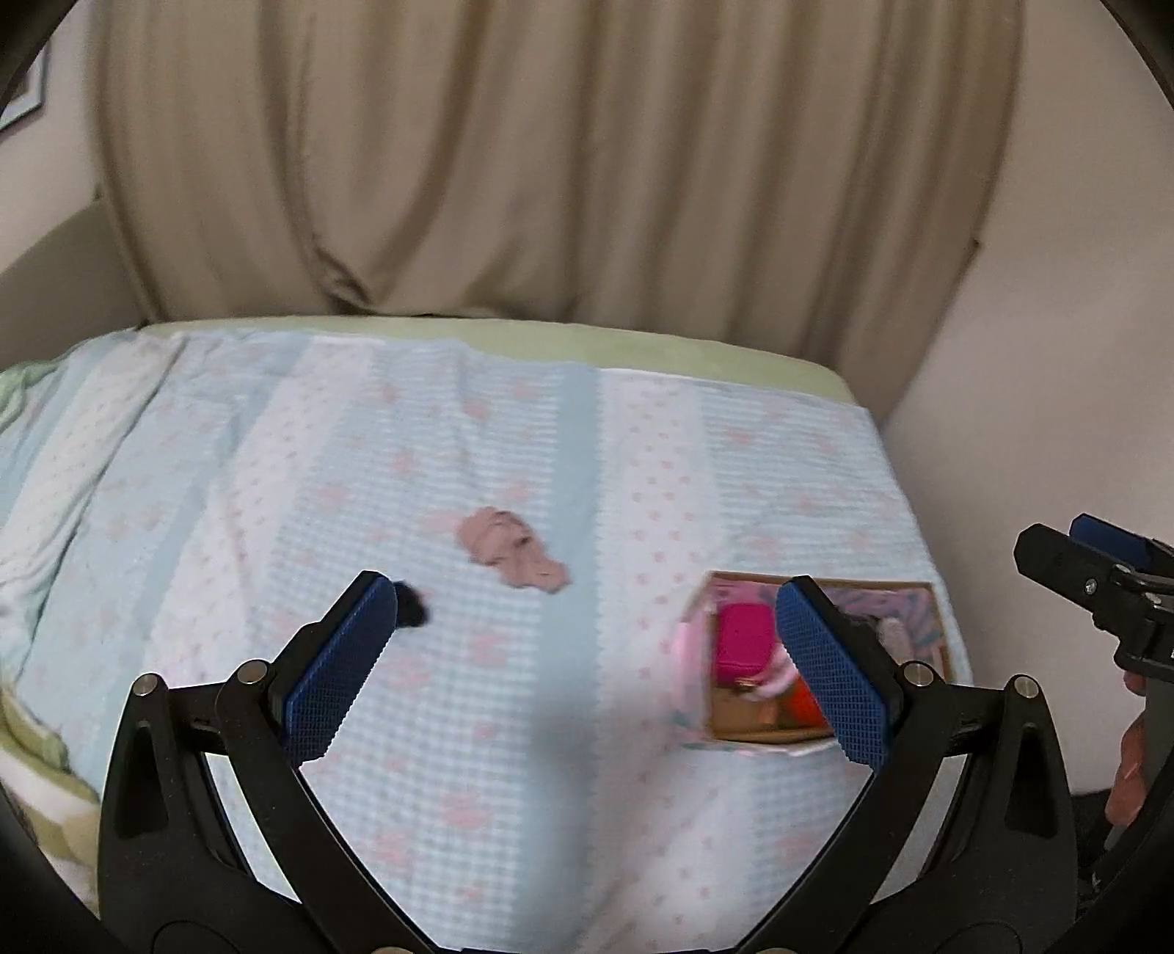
> position of the magenta pouch wrt camera, x forward, y right, z down, units millimetres?
403, 158, 167
